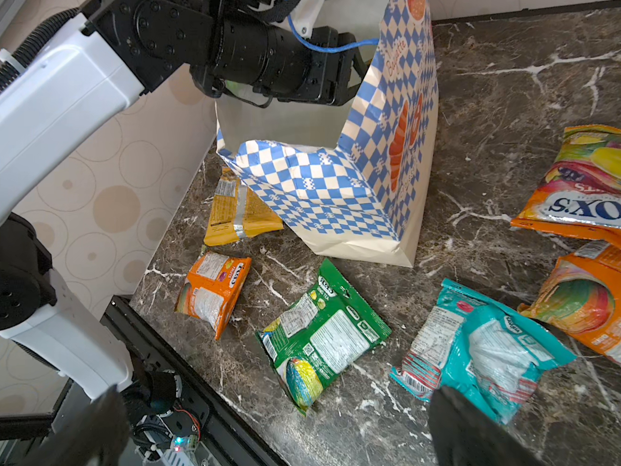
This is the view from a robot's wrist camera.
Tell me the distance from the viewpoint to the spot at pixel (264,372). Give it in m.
0.494 metres
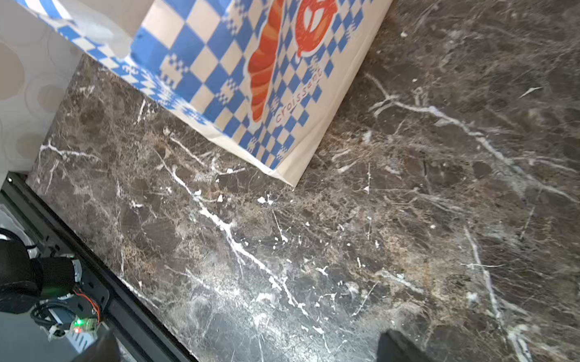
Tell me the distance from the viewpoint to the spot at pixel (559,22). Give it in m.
0.318 metres
